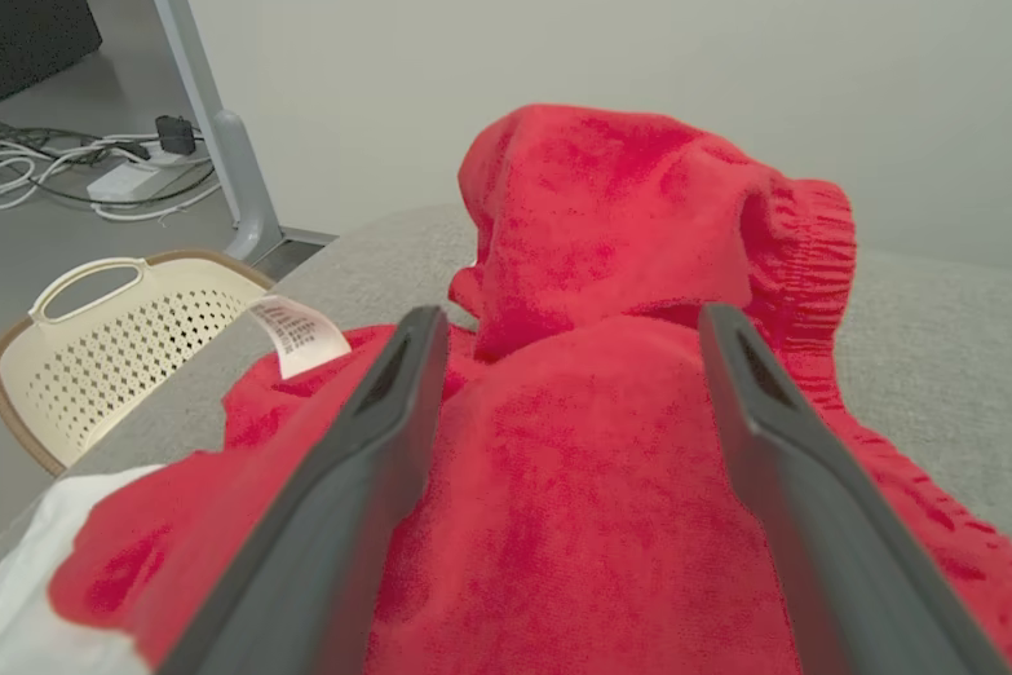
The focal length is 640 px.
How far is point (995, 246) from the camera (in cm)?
61.5
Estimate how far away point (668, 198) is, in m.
0.144
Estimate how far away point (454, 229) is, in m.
0.347
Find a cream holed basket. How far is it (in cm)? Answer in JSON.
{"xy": [136, 339], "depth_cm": 69.9}
